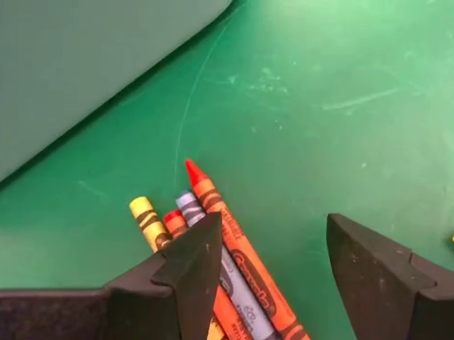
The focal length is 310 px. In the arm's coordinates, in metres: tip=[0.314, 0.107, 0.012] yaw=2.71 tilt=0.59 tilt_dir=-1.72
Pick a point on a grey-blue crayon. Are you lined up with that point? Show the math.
Grey-blue crayon: pixel (233, 281)
Going straight down, the gripper lands at: (280, 227)
Error right in the image ≈ -0.018 m
Error up in the image ≈ -0.021 m
Image right, in the arm's axes = (cos(yaw), sin(yaw)) = (cos(2.71), sin(2.71)) = (-0.908, 0.418)
Image up, in the arm's axes = (-sin(yaw), cos(yaw)) = (-0.418, -0.908)
Move = error right × image right + error up × image up = -0.018 × (-0.908, 0.418) + (-0.021) × (-0.418, -0.908) = (0.025, 0.012) m
New position = tip + move = (0.314, 0.107) + (0.025, 0.012) = (0.339, 0.119) m
Length of the move = √(0.025² + 0.012²) = 0.028 m
Lined up (within 0.02 m)? 0.028 ≥ 0.02, so no
